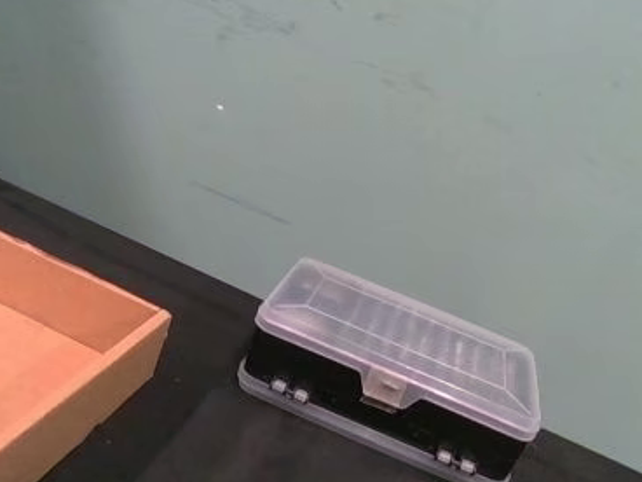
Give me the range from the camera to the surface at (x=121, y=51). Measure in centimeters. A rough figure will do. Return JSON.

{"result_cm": 74}

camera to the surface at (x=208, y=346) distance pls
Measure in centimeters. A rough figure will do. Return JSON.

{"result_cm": 39}

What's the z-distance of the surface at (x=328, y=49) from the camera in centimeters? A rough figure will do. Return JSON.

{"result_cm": 68}

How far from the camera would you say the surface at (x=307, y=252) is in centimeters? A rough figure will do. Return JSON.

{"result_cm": 74}

